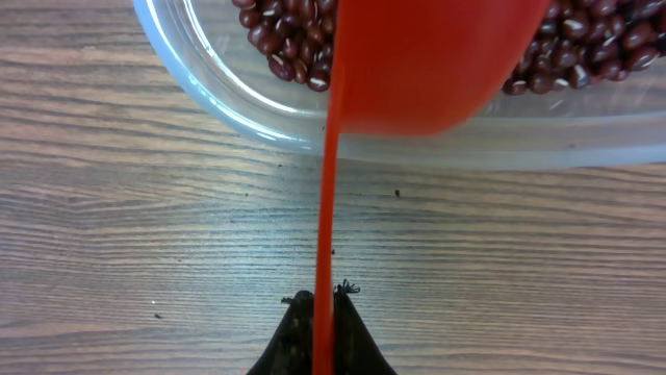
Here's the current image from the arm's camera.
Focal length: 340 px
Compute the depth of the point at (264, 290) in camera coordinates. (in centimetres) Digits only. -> 19.4
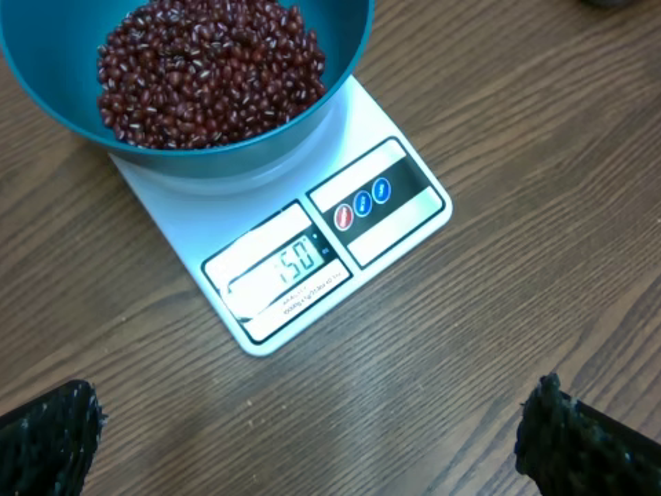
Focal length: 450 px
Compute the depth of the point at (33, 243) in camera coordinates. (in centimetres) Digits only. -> 26.2
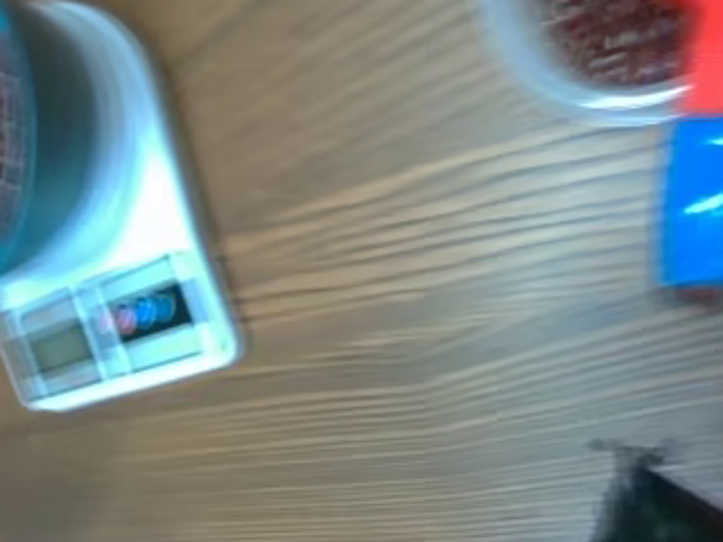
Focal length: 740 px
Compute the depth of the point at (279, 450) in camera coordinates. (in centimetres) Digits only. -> 37.0
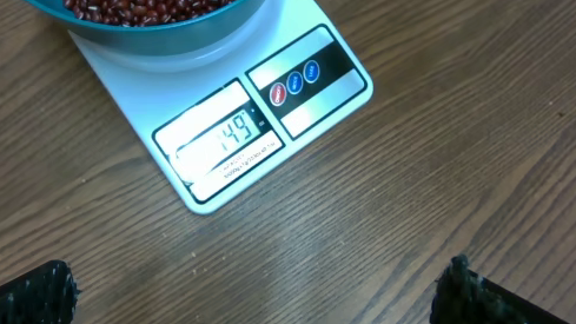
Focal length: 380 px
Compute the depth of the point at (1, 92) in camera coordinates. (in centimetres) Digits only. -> 24.5
